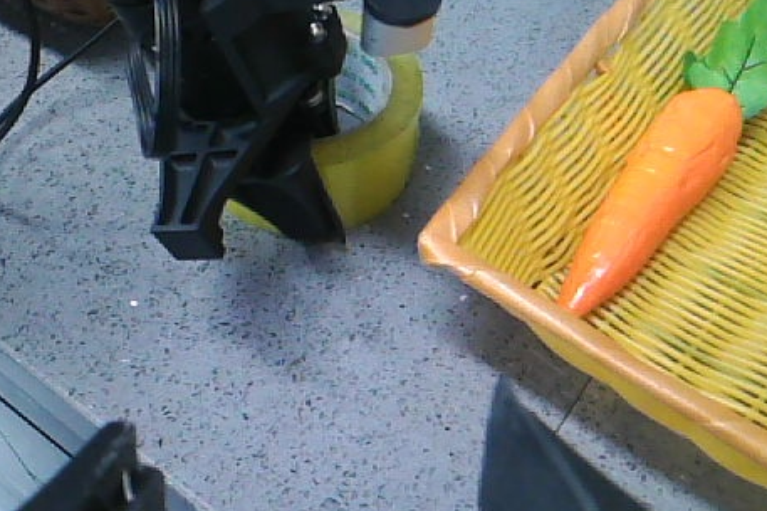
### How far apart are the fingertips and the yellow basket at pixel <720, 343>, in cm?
roughly 28.4 cm

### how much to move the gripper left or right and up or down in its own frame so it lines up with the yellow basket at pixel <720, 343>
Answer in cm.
right: 16.9 cm, down: 8.6 cm

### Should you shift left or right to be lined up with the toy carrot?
right

